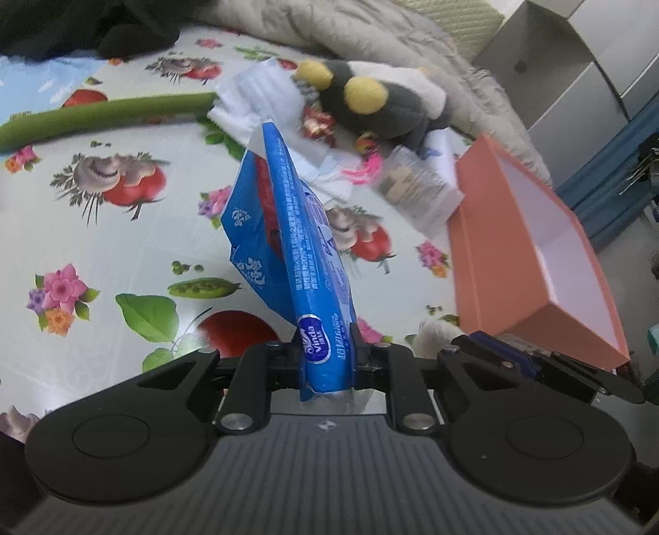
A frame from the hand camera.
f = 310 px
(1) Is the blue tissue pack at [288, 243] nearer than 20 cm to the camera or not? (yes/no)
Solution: yes
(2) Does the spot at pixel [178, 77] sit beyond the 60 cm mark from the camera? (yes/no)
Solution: no
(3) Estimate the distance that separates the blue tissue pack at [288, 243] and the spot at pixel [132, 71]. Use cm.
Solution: 44.1 cm
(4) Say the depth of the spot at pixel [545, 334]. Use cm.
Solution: 25.8 cm
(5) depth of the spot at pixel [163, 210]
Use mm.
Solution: 249 mm
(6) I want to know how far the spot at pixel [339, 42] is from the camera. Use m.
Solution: 0.563 m
